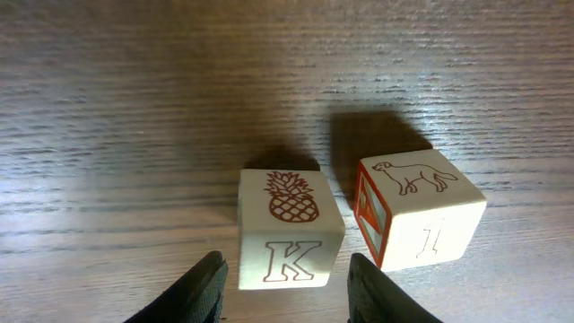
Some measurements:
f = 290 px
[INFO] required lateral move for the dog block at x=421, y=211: right
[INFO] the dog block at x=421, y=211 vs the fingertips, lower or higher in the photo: higher
